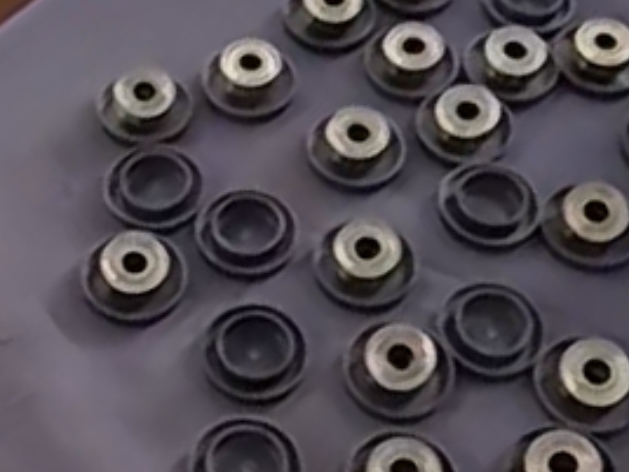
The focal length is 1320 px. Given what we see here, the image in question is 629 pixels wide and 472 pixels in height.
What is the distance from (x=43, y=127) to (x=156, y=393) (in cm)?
11.5

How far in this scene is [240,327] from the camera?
0.420 m

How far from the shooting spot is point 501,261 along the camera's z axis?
0.447m

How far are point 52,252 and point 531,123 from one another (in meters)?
0.179

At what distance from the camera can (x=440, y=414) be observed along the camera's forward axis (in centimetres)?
41.2

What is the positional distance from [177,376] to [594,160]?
172mm

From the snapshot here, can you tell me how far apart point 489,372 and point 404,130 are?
9.9 centimetres

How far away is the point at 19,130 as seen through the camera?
466mm

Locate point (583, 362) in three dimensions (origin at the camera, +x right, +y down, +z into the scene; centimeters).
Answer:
(8.2, 3.9, 41.6)

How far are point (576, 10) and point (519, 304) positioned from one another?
135mm

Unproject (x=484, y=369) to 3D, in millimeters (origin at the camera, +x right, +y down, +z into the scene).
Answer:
(53, 42, 421)

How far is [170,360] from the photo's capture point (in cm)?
41.8

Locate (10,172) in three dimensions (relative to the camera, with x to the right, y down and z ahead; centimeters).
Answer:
(-10.6, -2.2, 45.2)

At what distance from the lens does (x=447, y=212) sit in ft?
1.493

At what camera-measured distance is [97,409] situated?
40.4 cm

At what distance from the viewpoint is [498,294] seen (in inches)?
17.19

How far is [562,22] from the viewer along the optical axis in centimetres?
51.0

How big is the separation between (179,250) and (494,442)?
0.119 metres
